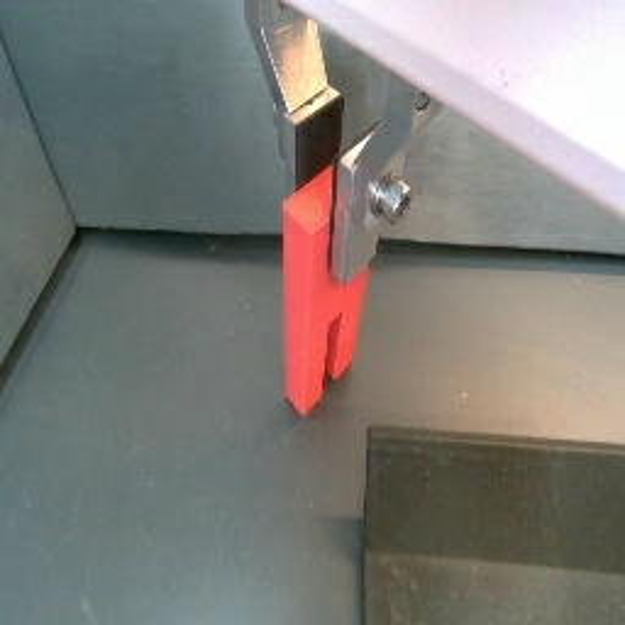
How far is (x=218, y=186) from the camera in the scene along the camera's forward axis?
10.38 inches

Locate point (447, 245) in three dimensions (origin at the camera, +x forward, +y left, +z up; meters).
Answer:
(0.265, -0.099, 0.036)

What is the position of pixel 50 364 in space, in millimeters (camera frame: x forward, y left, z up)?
(225, 151, -22)

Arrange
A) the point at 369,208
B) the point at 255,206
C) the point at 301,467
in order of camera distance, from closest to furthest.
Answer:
1. the point at 369,208
2. the point at 301,467
3. the point at 255,206

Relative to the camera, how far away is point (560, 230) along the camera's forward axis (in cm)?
24.7

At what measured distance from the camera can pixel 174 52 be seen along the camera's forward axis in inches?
10.22

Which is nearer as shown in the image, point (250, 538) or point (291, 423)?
point (250, 538)

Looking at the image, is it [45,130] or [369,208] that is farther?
[45,130]

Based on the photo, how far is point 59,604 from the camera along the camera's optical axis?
0.162 metres

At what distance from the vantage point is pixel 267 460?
0.192 metres

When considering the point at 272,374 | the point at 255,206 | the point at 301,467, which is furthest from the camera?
the point at 255,206

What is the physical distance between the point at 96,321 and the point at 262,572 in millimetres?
159

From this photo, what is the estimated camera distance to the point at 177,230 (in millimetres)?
268

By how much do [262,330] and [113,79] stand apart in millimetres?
172

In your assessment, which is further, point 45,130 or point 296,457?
point 45,130

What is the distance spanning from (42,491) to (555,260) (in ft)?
1.052

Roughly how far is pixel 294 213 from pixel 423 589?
0.411ft

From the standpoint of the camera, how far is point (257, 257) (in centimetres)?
26.5

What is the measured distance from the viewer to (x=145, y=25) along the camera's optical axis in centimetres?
26.0

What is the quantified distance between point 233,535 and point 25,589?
0.090m

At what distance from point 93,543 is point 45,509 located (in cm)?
3.0

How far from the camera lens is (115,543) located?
174mm

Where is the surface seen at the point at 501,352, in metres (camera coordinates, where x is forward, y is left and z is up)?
(0.221, -0.114, -0.016)
